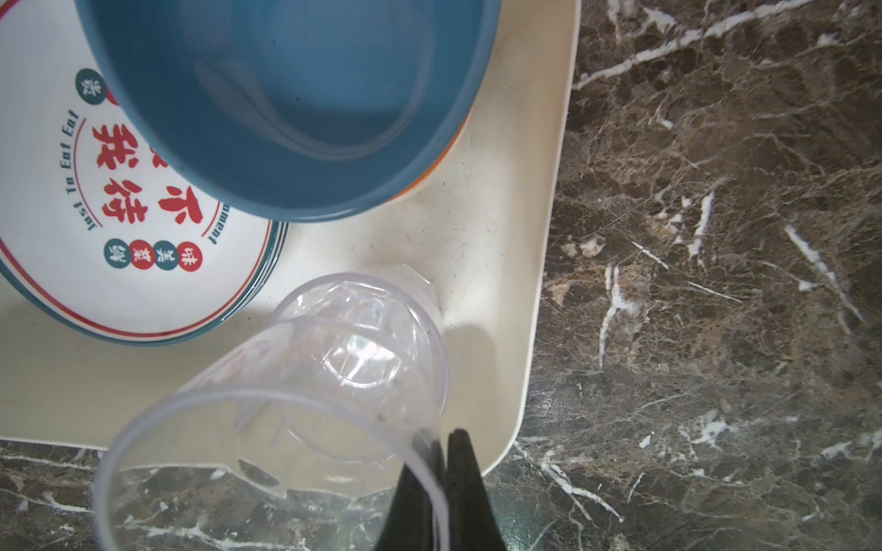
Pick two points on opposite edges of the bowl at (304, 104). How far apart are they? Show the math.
Physical span ≈ 9.9 cm
Opposite edges: (124, 110), (468, 110)
Span in pixels = 468 - 124 = 344 px
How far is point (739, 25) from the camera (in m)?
0.183
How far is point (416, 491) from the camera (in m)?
0.070
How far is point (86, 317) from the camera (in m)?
0.197
